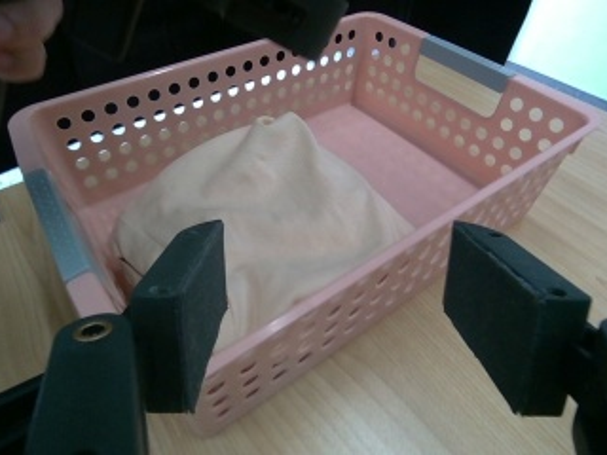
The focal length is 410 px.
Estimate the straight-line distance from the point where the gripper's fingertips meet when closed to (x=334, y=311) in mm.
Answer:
75

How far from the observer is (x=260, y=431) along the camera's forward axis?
20.0 cm

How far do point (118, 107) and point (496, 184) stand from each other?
0.775 ft

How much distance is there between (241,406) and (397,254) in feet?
0.330

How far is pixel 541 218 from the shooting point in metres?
0.303

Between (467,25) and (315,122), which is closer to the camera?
(315,122)

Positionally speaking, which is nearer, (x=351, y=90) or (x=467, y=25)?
(x=351, y=90)

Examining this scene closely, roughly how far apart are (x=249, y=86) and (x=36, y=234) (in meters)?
0.189

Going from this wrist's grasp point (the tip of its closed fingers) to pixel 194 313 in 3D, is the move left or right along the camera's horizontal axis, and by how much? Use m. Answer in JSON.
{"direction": "left", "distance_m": 0.028}

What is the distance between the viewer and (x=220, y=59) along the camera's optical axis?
294 mm

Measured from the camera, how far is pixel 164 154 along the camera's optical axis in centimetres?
31.1

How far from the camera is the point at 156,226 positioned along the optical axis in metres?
0.249

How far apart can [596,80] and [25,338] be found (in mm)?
1812

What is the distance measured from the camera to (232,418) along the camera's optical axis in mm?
195

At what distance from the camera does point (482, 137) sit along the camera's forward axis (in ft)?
1.015

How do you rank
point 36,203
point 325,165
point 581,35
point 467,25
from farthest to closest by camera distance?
point 581,35 → point 467,25 → point 325,165 → point 36,203

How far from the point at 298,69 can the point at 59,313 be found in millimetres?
251

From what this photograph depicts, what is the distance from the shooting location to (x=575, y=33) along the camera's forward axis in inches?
56.90

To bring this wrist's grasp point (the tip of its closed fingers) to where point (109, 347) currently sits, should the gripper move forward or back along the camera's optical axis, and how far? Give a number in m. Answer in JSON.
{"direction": "back", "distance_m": 0.051}

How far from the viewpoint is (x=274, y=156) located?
0.885 feet

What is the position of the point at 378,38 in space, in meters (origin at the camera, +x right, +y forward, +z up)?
(0.064, 0.353, 0.162)

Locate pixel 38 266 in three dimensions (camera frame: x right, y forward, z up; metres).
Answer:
(-0.172, 0.264, -0.025)

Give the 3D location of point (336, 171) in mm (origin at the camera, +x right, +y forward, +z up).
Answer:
(22, 270, 37)

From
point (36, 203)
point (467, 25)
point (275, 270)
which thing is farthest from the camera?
point (467, 25)

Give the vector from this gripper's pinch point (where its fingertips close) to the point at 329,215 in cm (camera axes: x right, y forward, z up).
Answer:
(0.7, 13.3, 1.6)

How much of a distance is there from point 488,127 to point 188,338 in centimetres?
29.2

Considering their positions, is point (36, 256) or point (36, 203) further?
point (36, 256)
